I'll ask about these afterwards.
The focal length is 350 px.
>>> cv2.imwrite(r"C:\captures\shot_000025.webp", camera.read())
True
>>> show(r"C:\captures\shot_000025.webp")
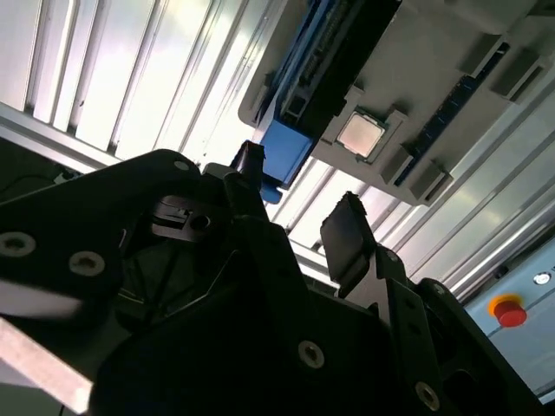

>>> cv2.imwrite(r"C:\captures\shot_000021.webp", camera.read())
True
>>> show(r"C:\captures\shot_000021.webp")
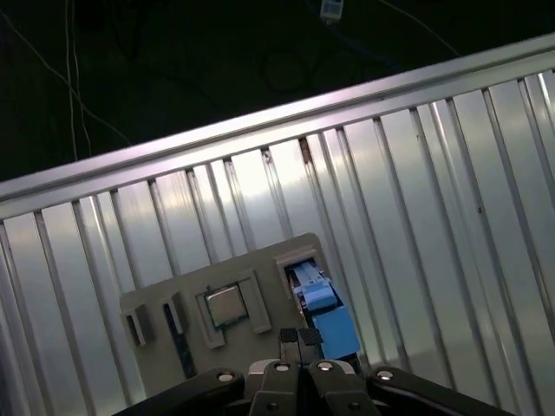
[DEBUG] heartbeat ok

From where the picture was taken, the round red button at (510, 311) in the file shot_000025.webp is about 14.5 in away.
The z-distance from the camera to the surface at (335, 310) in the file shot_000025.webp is 3.4 in.
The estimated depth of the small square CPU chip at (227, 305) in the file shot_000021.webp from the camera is 13.0 in.
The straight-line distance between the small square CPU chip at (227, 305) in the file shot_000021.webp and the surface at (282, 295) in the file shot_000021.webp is 2.1 in.
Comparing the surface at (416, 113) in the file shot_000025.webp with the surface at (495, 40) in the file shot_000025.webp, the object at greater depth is the surface at (416, 113) in the file shot_000025.webp.
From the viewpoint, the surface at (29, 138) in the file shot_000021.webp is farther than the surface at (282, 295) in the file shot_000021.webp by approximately 32.8 in.
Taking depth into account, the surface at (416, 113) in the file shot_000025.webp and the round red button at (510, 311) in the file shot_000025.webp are 9.6 in apart.
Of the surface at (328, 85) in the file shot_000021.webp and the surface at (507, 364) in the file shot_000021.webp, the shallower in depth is the surface at (507, 364) in the file shot_000021.webp.
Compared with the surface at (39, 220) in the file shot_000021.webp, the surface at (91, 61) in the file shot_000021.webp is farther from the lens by 32.4 in.
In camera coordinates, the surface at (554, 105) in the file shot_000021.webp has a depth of 14.3 in.
